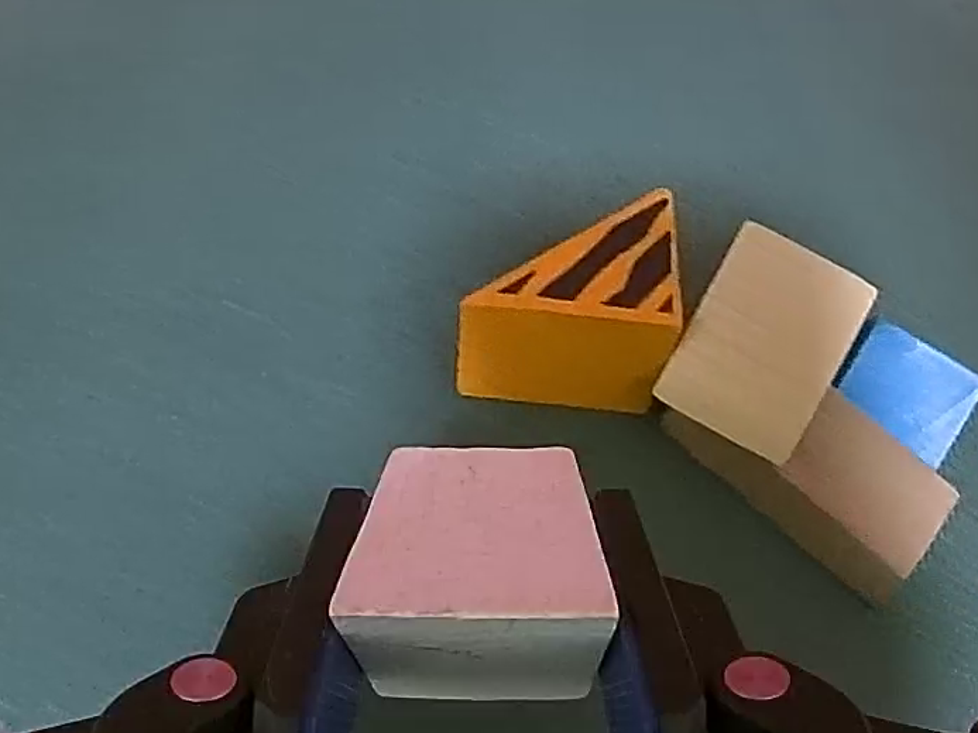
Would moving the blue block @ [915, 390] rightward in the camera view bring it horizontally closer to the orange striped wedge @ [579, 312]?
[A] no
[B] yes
[A] no
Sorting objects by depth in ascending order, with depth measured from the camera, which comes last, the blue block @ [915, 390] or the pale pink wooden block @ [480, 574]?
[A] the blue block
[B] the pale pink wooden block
[A] the blue block
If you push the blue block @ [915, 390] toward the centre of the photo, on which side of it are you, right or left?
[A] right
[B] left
[A] right
